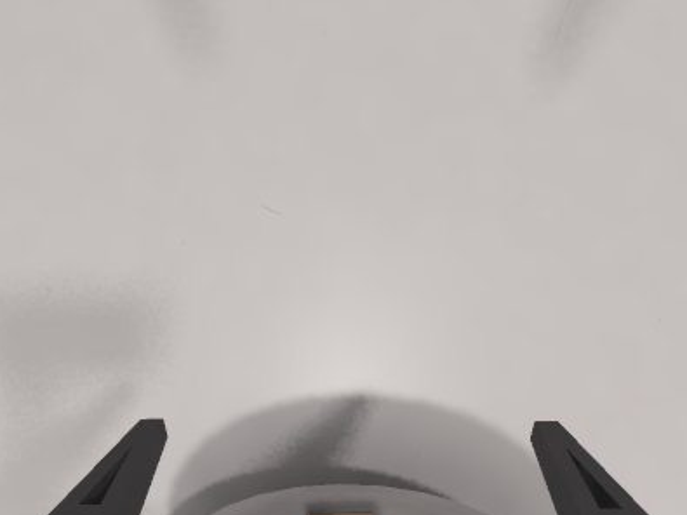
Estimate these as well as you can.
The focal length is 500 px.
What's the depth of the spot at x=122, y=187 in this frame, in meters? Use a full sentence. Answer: From the viewpoint of this photo, the spot at x=122, y=187 is 0.15 m away.
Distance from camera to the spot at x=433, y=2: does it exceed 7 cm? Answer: yes
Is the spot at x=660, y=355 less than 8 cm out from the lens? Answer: no
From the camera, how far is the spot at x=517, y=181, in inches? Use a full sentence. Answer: The range from the camera to the spot at x=517, y=181 is 6 in.
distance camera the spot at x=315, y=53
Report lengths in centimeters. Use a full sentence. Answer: The range from the camera to the spot at x=315, y=53 is 13 cm.
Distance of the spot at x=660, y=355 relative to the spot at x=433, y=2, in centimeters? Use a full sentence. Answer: Between the spot at x=433, y=2 and the spot at x=660, y=355, the distance is 13 cm.
